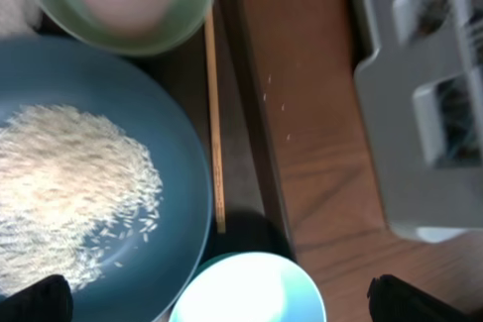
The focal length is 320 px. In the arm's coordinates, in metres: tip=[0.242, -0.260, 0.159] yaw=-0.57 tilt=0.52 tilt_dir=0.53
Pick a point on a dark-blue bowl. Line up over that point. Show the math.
Dark-blue bowl: at (11, 73)
Going straight down, the gripper lands at: (166, 223)
Gap right in the image: about -0.104 m
Gap up in the image: about 0.102 m
Image right, in the arm's axes = (cos(yaw), sin(yaw)) = (cos(-0.57), sin(-0.57)) = (0.842, -0.540)
Image up, in the arm's axes = (-sin(yaw), cos(yaw)) = (0.540, 0.842)
Move = gap right * image right + gap up * image up = -0.104 * (0.842, -0.540) + 0.102 * (0.540, 0.842) = (-0.032, 0.142) m
Target = tip + move = (0.242, -0.260) + (-0.032, 0.142) = (0.210, -0.118) m
Distance to move = sqrt((-0.032)^2 + 0.142^2) = 0.146 m
Lined up before the move (within 0.02 m)? 0.146 >= 0.02, so no
